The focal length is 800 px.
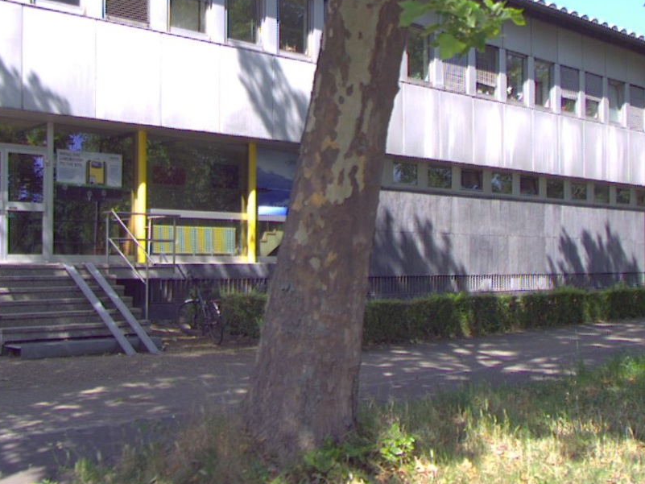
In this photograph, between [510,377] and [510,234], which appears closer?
[510,377]

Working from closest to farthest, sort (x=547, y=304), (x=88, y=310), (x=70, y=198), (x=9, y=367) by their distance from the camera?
(x=9, y=367), (x=88, y=310), (x=70, y=198), (x=547, y=304)

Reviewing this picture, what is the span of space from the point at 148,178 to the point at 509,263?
11.6 m

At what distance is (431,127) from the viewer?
71.8 feet

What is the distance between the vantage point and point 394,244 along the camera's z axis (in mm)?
21570

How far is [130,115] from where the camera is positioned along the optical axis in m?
15.4

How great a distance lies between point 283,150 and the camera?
1933cm

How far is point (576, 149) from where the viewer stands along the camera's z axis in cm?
2692

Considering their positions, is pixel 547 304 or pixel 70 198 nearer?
pixel 70 198

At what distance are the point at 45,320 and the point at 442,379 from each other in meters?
6.03

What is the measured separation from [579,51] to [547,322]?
13.3 m

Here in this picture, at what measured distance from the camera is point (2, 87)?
1357 centimetres

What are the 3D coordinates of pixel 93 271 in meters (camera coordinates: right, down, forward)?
(-3.96, 0.50, 13.40)

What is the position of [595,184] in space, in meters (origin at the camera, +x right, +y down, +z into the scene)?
(9.19, -1.90, 28.92)

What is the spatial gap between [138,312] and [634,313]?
11999 millimetres

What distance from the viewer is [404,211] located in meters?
21.9

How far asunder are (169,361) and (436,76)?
13.8m

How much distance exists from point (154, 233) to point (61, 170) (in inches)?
98.6

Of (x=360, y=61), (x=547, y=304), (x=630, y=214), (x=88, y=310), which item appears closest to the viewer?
(x=360, y=61)

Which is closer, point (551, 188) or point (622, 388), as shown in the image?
point (622, 388)

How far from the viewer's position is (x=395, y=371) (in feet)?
34.6

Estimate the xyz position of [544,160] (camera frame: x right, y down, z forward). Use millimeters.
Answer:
(6666, -2396, 25647)

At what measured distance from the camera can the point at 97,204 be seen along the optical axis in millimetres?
16180
